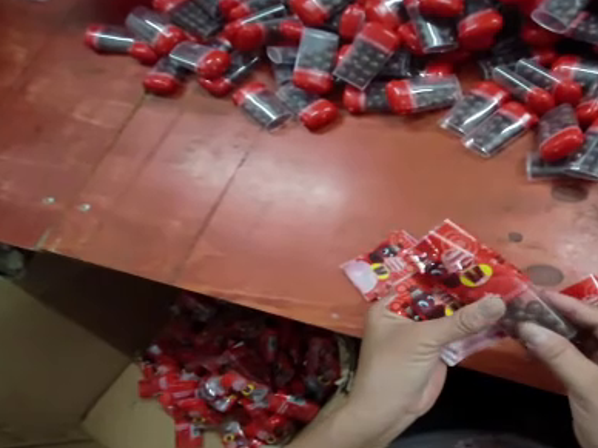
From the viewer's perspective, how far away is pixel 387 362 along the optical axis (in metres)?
0.260

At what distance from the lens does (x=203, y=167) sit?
55.1 cm

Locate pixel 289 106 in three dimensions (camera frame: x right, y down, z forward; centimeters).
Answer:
(-0.3, -15.3, 53.5)

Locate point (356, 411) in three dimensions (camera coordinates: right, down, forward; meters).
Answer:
(0.032, 0.140, 0.256)

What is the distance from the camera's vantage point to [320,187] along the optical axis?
0.484m

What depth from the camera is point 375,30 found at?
48.0cm

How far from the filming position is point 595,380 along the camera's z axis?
0.216m

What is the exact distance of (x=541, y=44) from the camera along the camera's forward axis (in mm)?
444

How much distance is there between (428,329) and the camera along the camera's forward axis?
0.258m

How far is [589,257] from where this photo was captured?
0.357 m

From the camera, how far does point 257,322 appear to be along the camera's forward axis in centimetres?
76.2

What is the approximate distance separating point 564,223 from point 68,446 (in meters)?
0.882

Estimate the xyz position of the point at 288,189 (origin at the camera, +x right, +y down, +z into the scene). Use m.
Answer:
(-0.006, -0.042, 0.496)
